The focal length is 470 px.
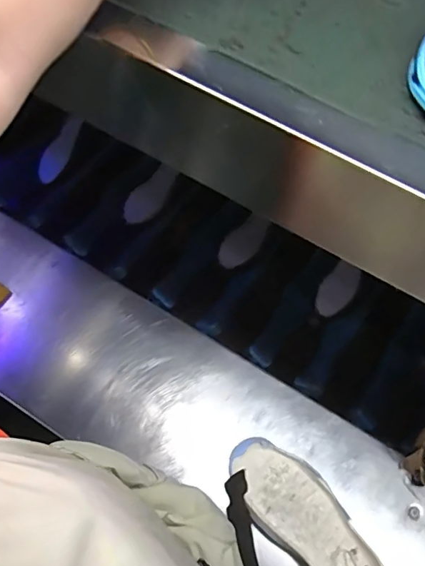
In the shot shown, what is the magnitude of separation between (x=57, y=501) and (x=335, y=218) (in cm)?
61.2

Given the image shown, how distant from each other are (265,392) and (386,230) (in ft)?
1.01

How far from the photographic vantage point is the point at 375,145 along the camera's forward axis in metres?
0.33

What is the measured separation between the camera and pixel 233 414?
656mm

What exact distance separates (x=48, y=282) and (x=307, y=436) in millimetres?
472

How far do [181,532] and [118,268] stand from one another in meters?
0.51

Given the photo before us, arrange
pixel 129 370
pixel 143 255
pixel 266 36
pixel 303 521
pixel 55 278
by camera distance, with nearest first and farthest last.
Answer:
1. pixel 266 36
2. pixel 303 521
3. pixel 129 370
4. pixel 55 278
5. pixel 143 255

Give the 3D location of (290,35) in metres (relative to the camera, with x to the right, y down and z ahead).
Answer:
(0.062, -0.192, 0.397)

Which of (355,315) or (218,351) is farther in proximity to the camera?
(355,315)

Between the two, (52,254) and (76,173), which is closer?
(52,254)

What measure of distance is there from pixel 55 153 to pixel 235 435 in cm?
64.0

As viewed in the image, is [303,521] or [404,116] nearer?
[404,116]

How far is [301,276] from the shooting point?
2.695ft

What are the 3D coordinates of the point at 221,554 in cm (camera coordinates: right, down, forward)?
(0.8, 26.3, 42.2)

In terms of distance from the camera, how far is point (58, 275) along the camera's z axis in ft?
2.55

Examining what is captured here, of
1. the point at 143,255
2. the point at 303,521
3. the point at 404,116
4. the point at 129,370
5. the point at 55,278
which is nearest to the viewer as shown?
the point at 404,116

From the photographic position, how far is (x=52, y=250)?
2.637ft

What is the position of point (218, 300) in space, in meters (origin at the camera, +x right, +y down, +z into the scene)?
(0.011, 0.034, 0.816)

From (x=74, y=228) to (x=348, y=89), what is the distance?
2.072 ft

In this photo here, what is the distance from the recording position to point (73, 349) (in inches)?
28.12

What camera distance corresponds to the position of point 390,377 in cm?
75.0

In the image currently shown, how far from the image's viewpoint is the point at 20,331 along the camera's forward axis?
72.5 centimetres

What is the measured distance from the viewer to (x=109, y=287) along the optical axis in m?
0.78
